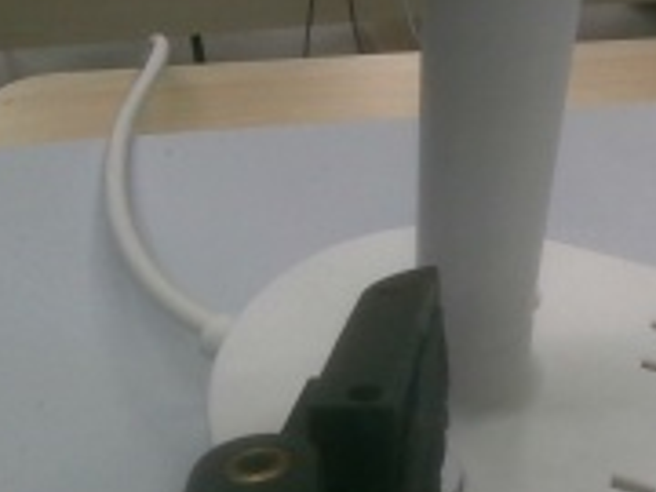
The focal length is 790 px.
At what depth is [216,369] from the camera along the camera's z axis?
16.4cm

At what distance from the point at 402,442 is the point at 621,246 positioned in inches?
7.15

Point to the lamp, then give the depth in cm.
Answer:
(497, 122), 11.4 cm

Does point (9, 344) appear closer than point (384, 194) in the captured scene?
Yes

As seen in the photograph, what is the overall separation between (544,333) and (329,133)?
14.9 centimetres

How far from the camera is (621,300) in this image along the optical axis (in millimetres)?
171

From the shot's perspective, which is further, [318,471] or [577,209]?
[577,209]

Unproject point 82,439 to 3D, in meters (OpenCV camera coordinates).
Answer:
(-0.055, 0.045, 0.195)

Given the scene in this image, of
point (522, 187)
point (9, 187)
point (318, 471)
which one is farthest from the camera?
point (9, 187)

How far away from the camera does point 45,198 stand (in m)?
0.270

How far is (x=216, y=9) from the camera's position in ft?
4.382

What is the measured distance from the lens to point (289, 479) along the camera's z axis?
0.069 m

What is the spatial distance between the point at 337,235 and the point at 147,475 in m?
0.092

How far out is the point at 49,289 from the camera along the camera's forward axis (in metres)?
0.236

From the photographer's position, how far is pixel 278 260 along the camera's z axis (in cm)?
23.9

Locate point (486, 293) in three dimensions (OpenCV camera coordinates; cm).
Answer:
(2.7, 0.8, 13.3)

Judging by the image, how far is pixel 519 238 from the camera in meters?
0.127

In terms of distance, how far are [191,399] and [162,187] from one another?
9.2 centimetres
